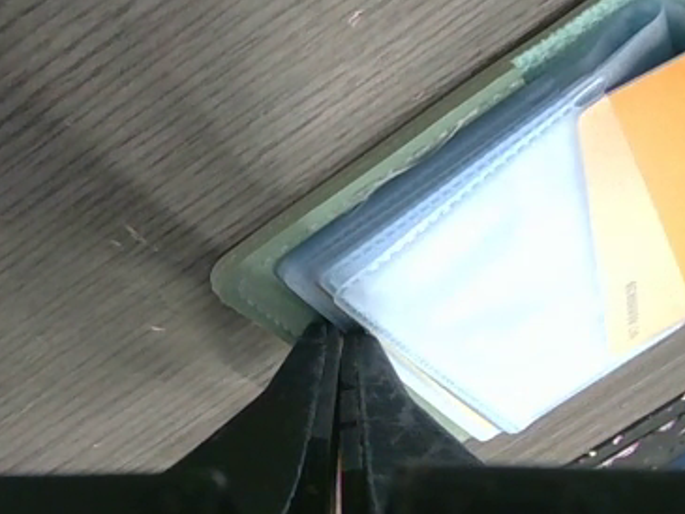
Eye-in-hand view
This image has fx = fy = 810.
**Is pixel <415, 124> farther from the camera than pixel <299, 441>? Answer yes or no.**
yes

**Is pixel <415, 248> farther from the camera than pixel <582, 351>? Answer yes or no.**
no

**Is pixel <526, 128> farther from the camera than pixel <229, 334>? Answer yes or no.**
no

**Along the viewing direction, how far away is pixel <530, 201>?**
Measured from the camera, pixel <530, 201> is 13 centimetres away.

